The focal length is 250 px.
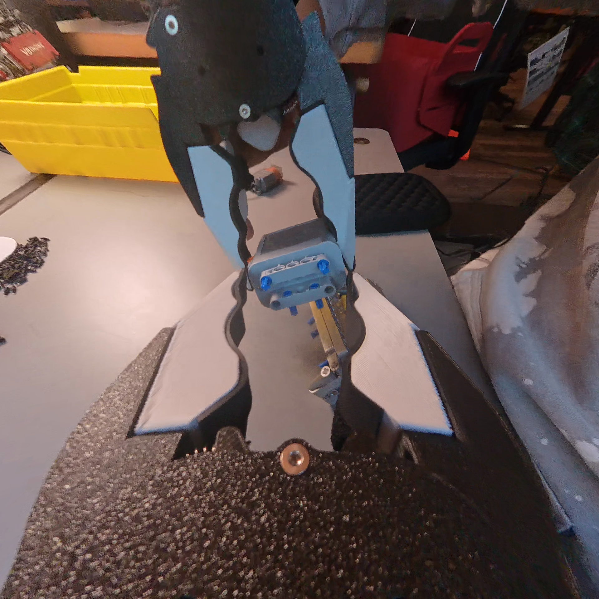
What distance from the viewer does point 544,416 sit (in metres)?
0.157

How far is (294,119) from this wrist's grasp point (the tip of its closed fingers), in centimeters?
9.7

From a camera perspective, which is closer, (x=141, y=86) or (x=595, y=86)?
(x=141, y=86)

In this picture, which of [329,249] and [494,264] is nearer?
[329,249]

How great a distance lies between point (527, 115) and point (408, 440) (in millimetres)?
3941

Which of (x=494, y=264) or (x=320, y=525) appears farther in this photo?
(x=494, y=264)

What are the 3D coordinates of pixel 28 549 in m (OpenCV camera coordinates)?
(-0.047, 0.044, 0.044)

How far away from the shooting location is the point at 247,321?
239mm

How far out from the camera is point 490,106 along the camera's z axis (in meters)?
2.727

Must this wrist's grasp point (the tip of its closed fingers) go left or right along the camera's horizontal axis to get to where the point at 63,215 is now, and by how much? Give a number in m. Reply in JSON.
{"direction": "left", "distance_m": 0.324}

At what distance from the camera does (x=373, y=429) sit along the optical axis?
0.223ft

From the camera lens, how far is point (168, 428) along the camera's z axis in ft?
0.201

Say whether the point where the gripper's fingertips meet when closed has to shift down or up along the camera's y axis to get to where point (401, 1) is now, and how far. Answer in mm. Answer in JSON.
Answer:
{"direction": "up", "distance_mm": 208}

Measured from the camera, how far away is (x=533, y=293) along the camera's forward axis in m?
0.192

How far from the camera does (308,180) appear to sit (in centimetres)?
41.2

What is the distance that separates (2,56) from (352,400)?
28.90 inches

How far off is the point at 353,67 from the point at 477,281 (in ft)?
1.810

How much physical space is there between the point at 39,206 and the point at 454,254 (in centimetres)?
59.6

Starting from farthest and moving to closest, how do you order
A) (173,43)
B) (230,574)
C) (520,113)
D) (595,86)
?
(520,113)
(595,86)
(173,43)
(230,574)

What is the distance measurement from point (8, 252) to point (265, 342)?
0.326 metres

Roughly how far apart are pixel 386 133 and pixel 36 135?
23.85 inches

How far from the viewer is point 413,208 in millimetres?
328

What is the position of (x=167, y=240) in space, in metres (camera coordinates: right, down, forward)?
(-0.165, -0.073, 0.313)

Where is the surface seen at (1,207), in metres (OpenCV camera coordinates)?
(-0.422, -0.130, 0.355)

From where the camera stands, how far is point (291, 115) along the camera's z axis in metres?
0.152

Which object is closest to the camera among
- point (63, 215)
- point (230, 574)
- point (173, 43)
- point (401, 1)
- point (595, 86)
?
point (230, 574)

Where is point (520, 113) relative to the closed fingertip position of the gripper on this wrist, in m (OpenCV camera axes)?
(2.334, -1.957, 2.505)
